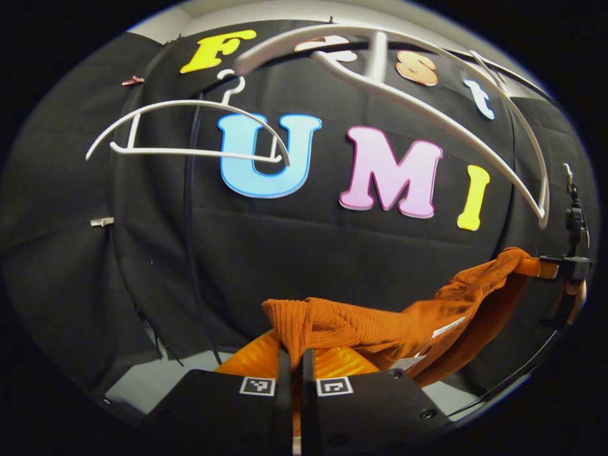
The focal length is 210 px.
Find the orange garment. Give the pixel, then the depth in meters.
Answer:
[372, 329], 0.116 meters

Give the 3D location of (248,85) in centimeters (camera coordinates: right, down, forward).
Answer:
(-17.9, -54.8, 50.4)

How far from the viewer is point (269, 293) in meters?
0.67

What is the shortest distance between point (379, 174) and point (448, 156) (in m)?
0.32

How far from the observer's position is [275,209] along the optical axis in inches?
23.45

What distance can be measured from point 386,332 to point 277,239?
20.48 inches

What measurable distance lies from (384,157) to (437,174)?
21.9 centimetres

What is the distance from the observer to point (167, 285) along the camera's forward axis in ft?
2.32

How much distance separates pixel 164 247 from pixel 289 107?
0.72m

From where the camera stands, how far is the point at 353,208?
0.60m

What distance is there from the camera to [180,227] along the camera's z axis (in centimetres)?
64.4

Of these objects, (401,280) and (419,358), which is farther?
(401,280)

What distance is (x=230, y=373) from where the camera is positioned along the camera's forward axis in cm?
6.6

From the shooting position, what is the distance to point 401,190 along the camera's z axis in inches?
23.49

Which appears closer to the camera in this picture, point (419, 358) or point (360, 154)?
point (419, 358)

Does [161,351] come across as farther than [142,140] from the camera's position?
Yes

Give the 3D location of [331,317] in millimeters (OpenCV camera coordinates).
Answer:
(17, 62, 113)

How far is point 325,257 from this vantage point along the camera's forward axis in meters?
0.63
